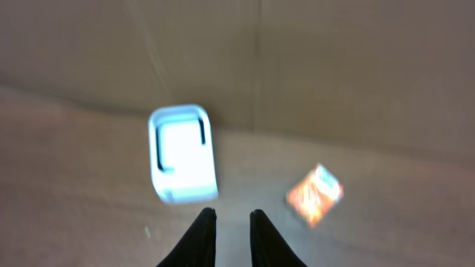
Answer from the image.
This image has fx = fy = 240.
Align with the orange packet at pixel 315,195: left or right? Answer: Right
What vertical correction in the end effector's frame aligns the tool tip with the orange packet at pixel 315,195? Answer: 17.3 centimetres down
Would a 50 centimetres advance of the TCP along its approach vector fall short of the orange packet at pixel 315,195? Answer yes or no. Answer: No
